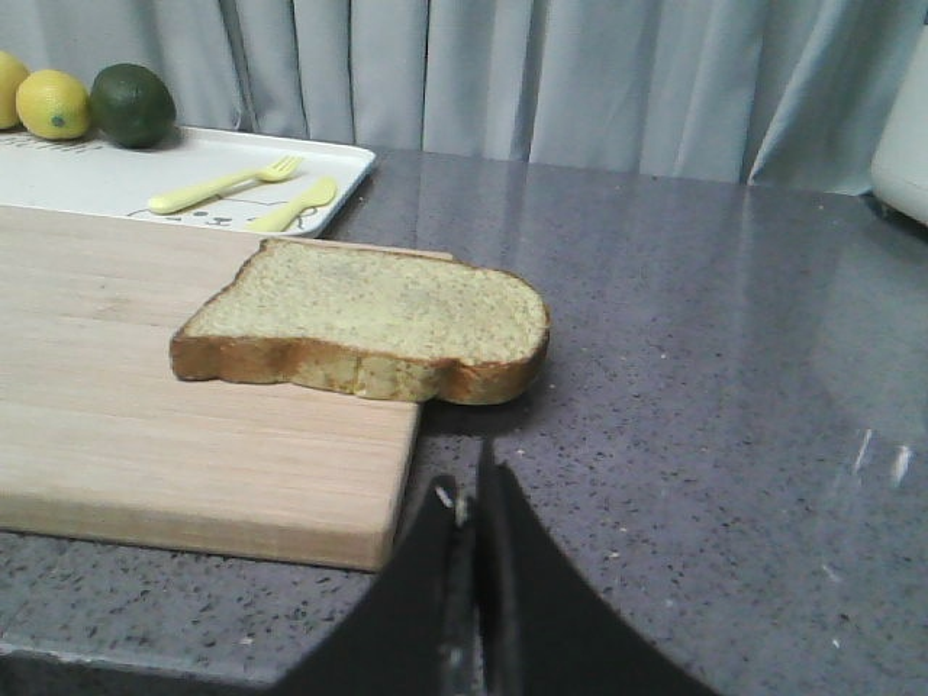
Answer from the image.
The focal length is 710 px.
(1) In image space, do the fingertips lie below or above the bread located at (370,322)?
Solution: In the photo, the fingertips are below the bread located at (370,322).
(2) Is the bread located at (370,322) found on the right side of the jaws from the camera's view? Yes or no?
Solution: no
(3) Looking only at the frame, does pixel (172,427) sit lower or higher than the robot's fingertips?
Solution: Pixel (172,427) is higher in the frame.
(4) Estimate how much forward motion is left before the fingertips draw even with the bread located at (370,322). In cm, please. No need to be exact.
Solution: That'd be 17 centimetres.
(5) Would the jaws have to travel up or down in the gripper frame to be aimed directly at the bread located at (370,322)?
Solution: Shift down.
